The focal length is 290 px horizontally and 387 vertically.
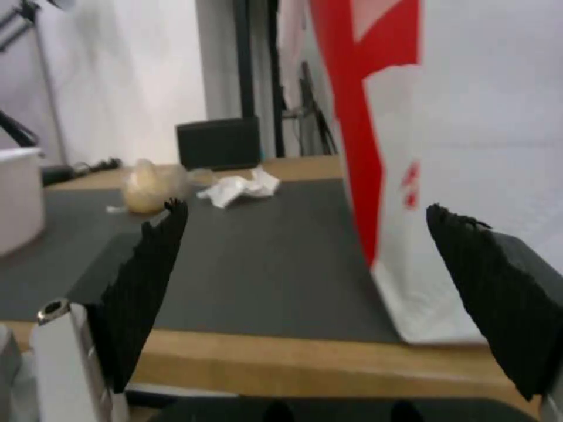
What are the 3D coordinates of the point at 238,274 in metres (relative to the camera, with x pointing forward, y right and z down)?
(0.308, -0.047, 0.051)

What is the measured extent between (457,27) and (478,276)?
11.6cm

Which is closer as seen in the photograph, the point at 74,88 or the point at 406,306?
the point at 406,306

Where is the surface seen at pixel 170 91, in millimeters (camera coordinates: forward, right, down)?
(881, -345, -280)

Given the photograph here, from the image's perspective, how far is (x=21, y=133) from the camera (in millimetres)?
785

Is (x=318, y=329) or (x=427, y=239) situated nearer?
(x=427, y=239)

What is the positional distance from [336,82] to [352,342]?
0.151m

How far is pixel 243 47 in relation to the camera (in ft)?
3.090

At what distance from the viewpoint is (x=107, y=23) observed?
0.875 meters

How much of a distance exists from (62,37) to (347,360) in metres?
1.153

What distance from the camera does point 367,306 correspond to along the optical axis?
24.4 centimetres

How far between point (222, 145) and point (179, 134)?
109mm

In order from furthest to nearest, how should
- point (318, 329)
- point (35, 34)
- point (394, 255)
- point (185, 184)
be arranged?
point (35, 34) → point (185, 184) → point (318, 329) → point (394, 255)

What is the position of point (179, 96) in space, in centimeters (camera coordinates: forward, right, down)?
(87.9, -31.9, -26.8)

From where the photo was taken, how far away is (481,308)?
91 millimetres

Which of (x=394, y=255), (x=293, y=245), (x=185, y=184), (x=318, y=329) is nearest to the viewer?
(x=394, y=255)

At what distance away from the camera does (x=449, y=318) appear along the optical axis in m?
0.178

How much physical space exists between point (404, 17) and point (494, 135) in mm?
71

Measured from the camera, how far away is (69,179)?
32.52 inches

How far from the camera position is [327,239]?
1.189 feet

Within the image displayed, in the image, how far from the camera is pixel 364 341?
8.30 inches

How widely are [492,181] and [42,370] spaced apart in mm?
199

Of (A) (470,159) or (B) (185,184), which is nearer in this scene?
(A) (470,159)
